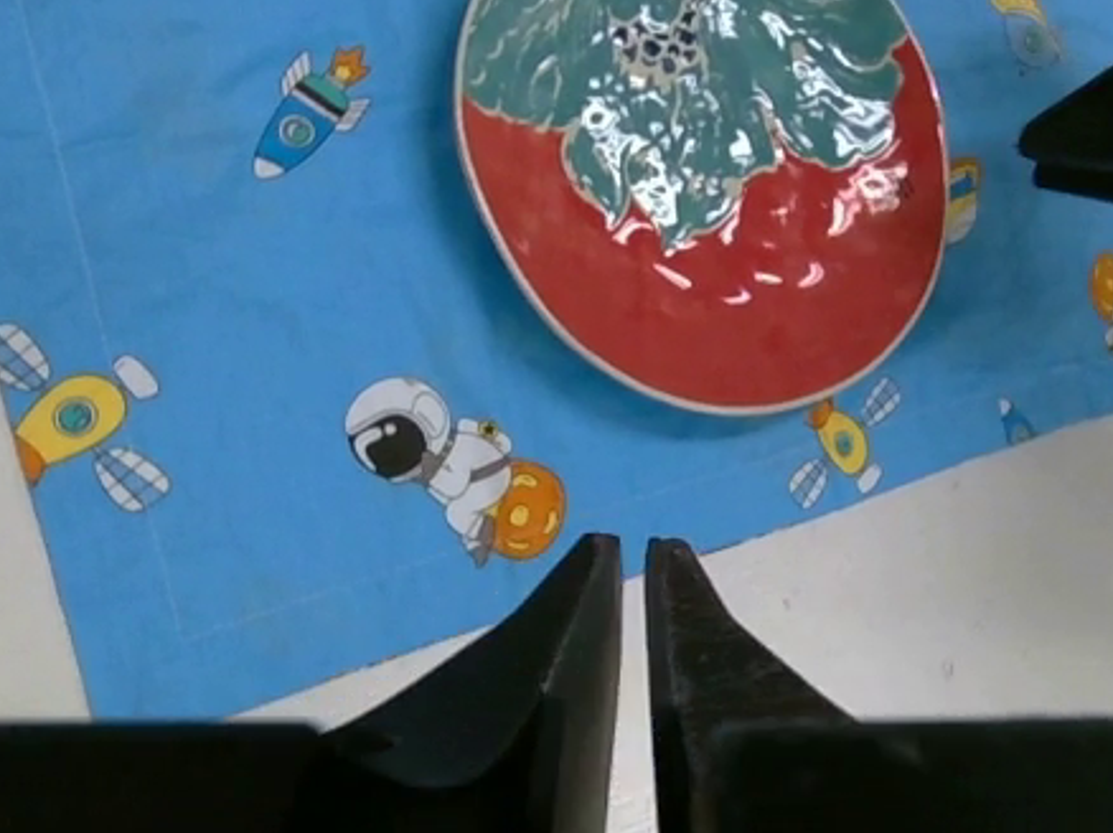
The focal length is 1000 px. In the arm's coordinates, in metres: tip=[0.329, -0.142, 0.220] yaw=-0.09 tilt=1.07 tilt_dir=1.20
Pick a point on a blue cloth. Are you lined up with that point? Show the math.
Blue cloth: at (235, 557)
Where the gripper would land if lowered straight down: (374, 557)
Offset right in the image ≈ -0.043 m
Offset up in the image ≈ 0.000 m
Image right, in the arm's axes = (cos(yaw), sin(yaw)) = (cos(-0.09), sin(-0.09)) = (0.996, -0.090)
Image up, in the arm's axes = (-sin(yaw), cos(yaw)) = (0.090, 0.996)
Move = offset right × image right + offset up × image up = -0.043 × (0.996, -0.090) + 0.000 × (0.090, 0.996) = (-0.043, 0.004) m
New position = tip + move = (0.329, -0.142) + (-0.043, 0.004) = (0.286, -0.138) m
Length of the move = √((-0.043)² + 0.004²) = 0.043 m
Lined up (within 0.02 m)? 0.043 ≥ 0.02, so no
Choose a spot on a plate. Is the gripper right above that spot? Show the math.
Plate: at (702, 115)
Where the gripper would land if lowered straight down: (374, 557)
Offset right in the image ≈ 0.119 m
Offset up in the image ≈ 0.173 m
Image right, in the arm's axes = (cos(yaw), sin(yaw)) = (cos(-0.09), sin(-0.09)) = (0.996, -0.090)
Image up, in the arm's axes = (-sin(yaw), cos(yaw)) = (0.090, 0.996)
Move = offset right × image right + offset up × image up = 0.119 × (0.996, -0.090) + 0.173 × (0.090, 0.996) = (0.134, 0.162) m
New position = tip + move = (0.329, -0.142) + (0.134, 0.162) = (0.463, 0.020) m
Length of the move = √(0.134² + 0.162²) = 0.210 m
Lined up (within 0.02 m)? 0.210 ≥ 0.02, so no
